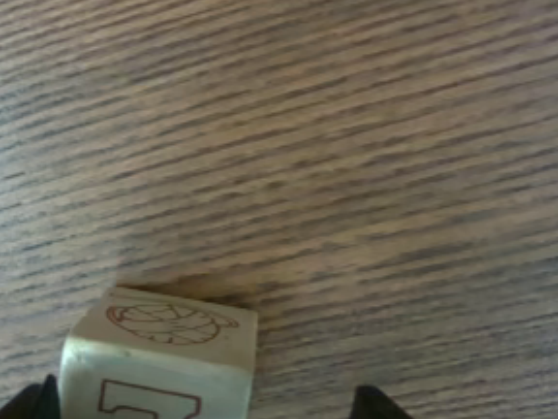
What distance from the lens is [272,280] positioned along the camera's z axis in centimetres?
12.5

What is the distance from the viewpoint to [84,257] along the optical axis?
0.124 meters

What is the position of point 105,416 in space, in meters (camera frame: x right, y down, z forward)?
(-0.028, 0.033, 0.098)

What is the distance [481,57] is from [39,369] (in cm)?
10.7

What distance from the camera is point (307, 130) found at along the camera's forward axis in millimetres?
120

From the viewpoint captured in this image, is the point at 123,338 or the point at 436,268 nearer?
the point at 123,338

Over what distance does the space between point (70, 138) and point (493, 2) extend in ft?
0.272

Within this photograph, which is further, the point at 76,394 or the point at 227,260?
the point at 227,260

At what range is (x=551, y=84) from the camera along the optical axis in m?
0.119

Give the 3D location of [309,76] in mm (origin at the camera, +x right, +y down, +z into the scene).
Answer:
(5, -25, 119)

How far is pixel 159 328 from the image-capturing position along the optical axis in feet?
0.353

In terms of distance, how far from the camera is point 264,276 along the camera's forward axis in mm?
125

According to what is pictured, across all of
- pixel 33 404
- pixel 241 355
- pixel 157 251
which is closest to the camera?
pixel 33 404

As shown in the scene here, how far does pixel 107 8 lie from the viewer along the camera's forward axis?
0.380 feet

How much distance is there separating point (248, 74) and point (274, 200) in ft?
0.081

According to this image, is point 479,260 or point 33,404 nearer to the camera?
point 33,404

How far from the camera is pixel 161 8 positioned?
0.380 feet

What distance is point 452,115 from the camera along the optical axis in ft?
0.394

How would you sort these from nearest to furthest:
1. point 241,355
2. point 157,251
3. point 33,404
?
point 33,404 < point 241,355 < point 157,251

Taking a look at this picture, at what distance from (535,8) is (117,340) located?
9.3cm

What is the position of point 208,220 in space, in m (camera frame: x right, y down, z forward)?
(-0.014, 0.002, 0.123)

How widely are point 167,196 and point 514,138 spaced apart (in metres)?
0.066

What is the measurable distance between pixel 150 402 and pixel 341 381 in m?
0.045
